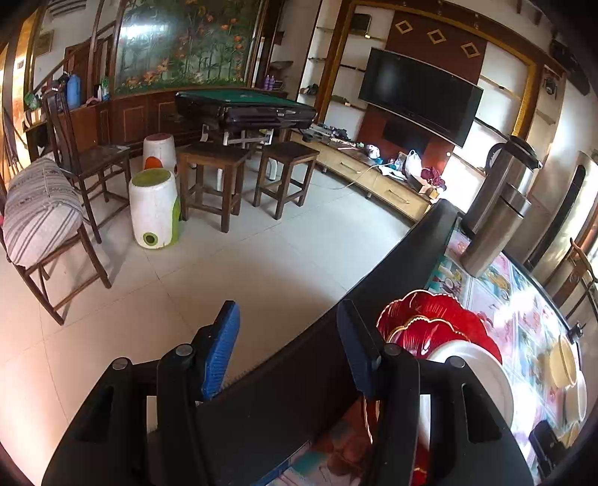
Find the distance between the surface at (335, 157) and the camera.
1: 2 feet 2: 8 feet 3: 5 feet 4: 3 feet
2
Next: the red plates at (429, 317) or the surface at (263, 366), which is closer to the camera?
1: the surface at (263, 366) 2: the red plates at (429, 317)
1
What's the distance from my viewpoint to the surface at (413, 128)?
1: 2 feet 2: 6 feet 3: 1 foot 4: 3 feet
2
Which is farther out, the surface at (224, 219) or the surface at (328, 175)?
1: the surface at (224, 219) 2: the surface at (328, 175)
2
